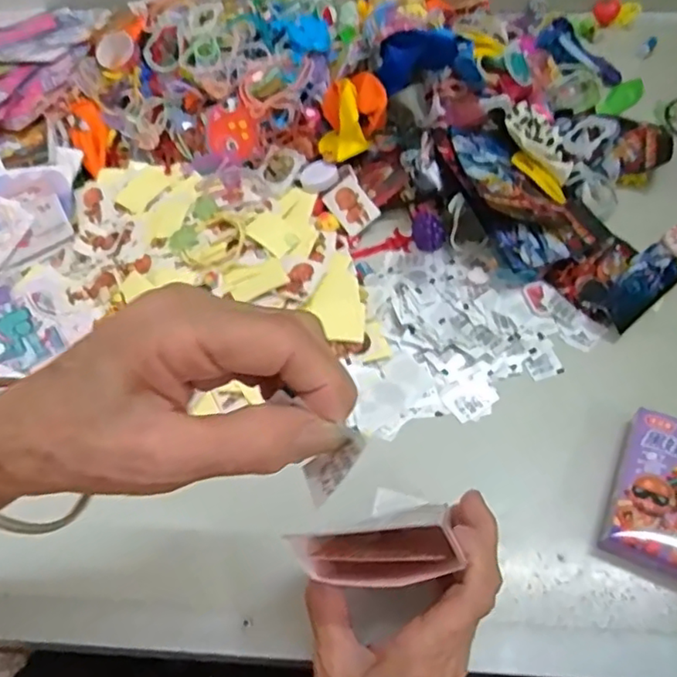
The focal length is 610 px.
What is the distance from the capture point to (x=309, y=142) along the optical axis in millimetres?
510

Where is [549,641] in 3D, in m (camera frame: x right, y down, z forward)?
(0.119, 0.171, 0.333)

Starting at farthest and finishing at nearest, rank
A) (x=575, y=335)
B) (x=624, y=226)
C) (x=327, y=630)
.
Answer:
(x=624, y=226) > (x=575, y=335) > (x=327, y=630)

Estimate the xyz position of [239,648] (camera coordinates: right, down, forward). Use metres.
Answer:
(-0.056, 0.176, 0.344)

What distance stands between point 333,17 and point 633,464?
0.453m

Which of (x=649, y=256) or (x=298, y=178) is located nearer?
(x=649, y=256)

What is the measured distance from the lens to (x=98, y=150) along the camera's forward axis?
53.4cm

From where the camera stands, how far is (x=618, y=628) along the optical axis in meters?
0.334

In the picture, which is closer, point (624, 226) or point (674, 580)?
point (674, 580)

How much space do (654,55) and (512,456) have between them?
453 millimetres

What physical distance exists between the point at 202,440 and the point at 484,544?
17.6 cm

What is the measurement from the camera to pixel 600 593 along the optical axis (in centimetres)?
34.5

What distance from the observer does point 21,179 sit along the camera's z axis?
52.0 cm

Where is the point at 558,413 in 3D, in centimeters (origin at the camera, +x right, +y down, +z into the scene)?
(14.9, 5.1, 40.5)

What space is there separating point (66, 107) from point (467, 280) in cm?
38.6

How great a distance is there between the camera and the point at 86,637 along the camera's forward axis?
13.99 inches

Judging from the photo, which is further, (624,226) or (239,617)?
(624,226)

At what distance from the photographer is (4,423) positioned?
193 mm

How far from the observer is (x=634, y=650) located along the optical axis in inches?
12.83

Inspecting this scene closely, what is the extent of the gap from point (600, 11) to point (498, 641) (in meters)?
0.607

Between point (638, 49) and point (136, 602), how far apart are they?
65.0 centimetres

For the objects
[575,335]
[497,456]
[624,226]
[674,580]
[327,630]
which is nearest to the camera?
[327,630]

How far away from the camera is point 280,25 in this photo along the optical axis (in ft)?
1.783
